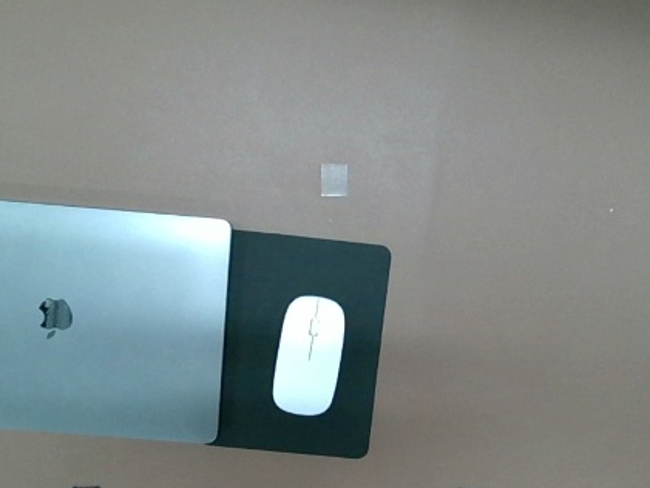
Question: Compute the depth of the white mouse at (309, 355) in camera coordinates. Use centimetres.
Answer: 55.8cm

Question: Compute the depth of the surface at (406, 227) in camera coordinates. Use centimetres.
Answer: 56.1cm

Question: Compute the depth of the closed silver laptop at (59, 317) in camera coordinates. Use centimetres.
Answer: 54.0cm

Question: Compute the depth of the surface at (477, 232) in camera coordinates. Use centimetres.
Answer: 56.4cm

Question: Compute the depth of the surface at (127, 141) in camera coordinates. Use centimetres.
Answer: 54.7cm

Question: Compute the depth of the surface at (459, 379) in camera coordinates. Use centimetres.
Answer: 56.9cm

